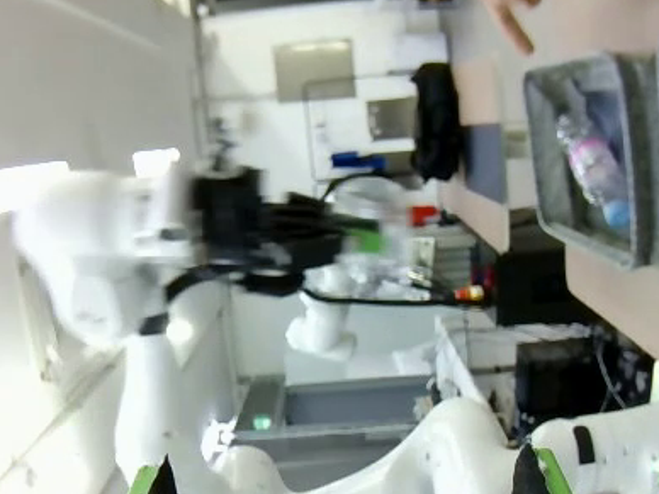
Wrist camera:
From where the picture was taken, point [84, 78] is about 3.1 m away.
The direct distance between point [454, 219] and point [106, 462] works out to 2.1 m.
Looking through the camera, point [360, 121] is about 5.4 m away.
The depth of point [2, 347] is 2.2 m.
The range from the camera to point [406, 75] is 5.3 m.
Of point [535, 146] and point [106, 462], the one in front from the camera's view is point [535, 146].
